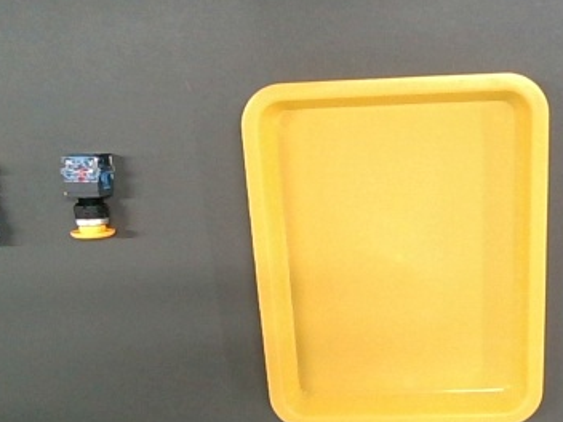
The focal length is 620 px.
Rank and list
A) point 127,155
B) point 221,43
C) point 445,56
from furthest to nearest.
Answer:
point 127,155 > point 221,43 > point 445,56

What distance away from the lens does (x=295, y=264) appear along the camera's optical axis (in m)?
0.602

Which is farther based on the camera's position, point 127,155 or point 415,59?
point 127,155

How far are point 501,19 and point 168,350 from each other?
1.487ft

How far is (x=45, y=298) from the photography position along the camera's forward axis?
0.665 metres

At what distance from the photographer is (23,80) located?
62.2 centimetres

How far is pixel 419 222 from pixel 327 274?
0.102 metres

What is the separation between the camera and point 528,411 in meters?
0.565

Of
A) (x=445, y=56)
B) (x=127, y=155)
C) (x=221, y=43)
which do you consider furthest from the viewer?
(x=127, y=155)

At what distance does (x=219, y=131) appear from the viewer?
59.5 centimetres

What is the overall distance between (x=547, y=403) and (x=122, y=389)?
44.3 centimetres

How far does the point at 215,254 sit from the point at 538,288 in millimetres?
310

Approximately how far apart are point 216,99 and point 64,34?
0.490 feet

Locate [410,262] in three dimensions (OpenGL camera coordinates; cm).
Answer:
(12.3, -5.0, -58.1)

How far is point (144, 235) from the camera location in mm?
631

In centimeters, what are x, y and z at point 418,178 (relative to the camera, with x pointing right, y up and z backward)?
(12.6, 3.0, -56.3)

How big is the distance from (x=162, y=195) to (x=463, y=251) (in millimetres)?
293

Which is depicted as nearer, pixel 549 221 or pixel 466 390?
pixel 549 221

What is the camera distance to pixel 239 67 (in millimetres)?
579

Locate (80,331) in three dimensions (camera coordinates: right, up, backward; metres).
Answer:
(-0.204, -0.126, -0.666)

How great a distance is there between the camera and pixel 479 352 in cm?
58.6

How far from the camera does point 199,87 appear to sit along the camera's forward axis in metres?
0.590

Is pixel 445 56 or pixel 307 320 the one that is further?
pixel 307 320
